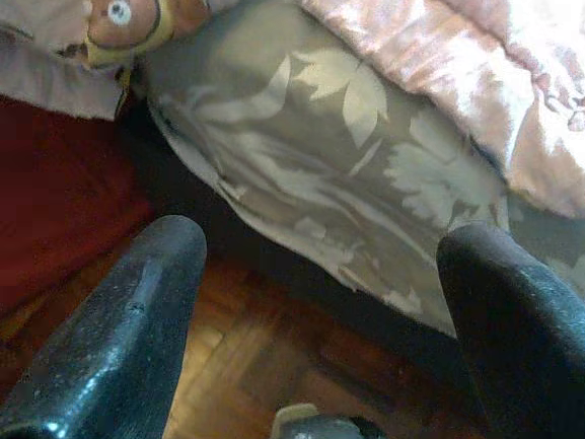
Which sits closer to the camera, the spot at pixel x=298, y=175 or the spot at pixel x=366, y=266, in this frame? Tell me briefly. I'd say the spot at pixel x=298, y=175.
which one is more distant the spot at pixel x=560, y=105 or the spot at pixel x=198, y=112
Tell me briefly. The spot at pixel x=198, y=112 lies farther out.
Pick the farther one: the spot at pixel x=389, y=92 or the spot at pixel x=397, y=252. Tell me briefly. The spot at pixel x=397, y=252, by depth.
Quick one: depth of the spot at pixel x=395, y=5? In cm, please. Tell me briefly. That's 21.9 cm.
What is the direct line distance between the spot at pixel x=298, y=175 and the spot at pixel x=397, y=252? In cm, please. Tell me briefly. My estimate is 9.7 cm.
